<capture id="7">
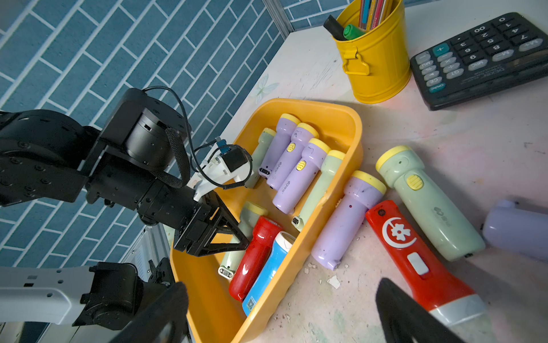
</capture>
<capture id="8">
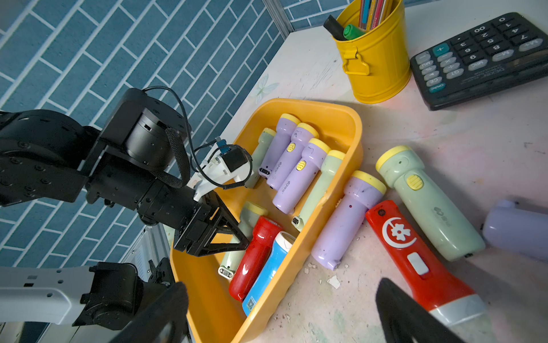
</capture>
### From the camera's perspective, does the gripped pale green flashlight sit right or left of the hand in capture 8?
Right.

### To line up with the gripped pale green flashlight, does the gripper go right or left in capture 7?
Right.

